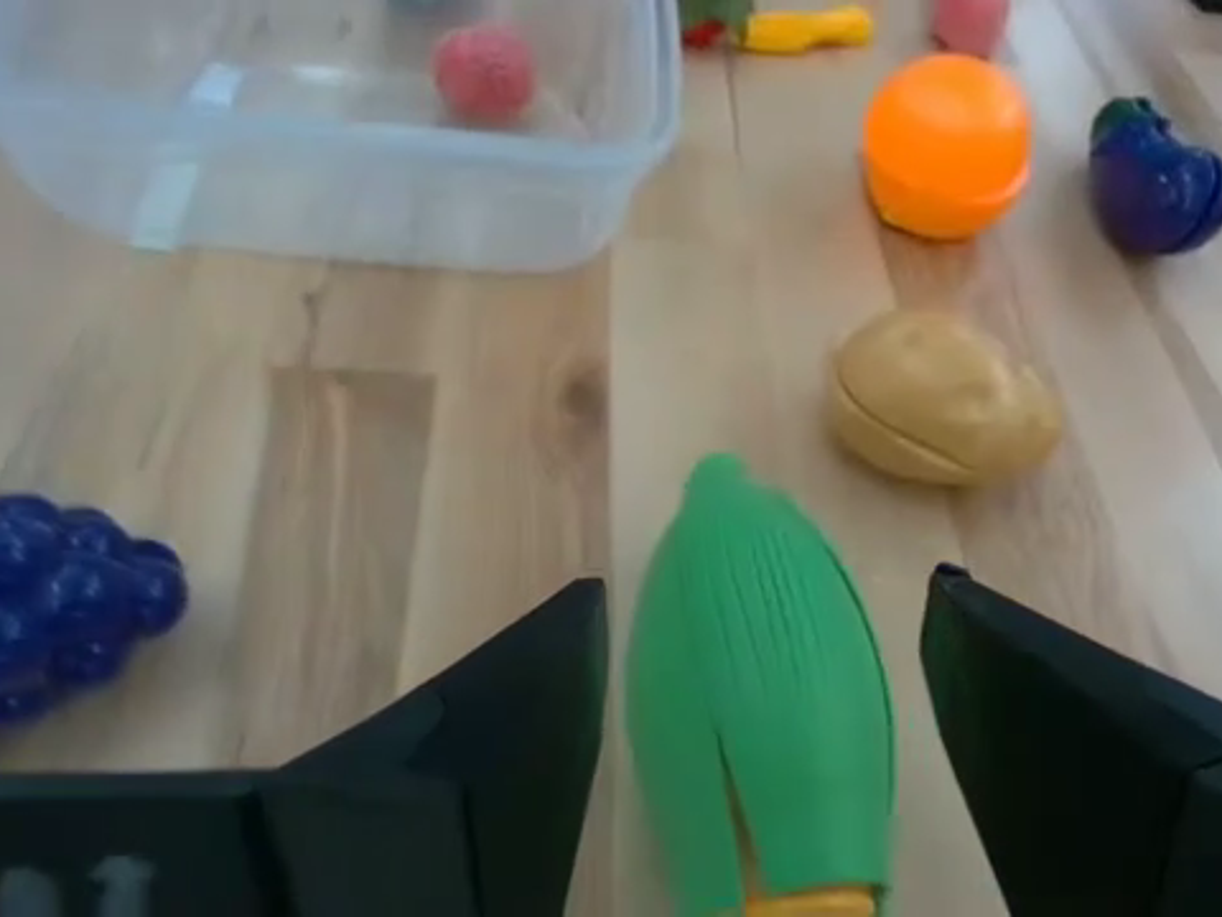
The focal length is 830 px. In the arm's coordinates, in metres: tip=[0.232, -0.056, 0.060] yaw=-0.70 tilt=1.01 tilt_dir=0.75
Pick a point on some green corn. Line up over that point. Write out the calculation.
Green corn: at (757, 694)
Where the gripper would land: (711, 696)
Error right in the image ≈ 0.007 m
Error up in the image ≈ 0.001 m
Image right, in the arm's axes = (cos(yaw), sin(yaw)) = (cos(-0.70), sin(-0.70)) = (0.765, -0.644)
Image up, in the arm's axes = (-sin(yaw), cos(yaw)) = (0.644, 0.765)
Move = error right × image right + error up × image up = 0.007 × (0.765, -0.644) + 0.001 × (0.644, 0.765) = (0.006, -0.004) m
Target = tip + move = (0.232, -0.056) + (0.006, -0.004) = (0.238, -0.060) m
Length of the move = √(0.006² + (-0.004)²) = 0.007 m
Already lined up (within 0.02 m)? 0.007 < 0.02, so yes
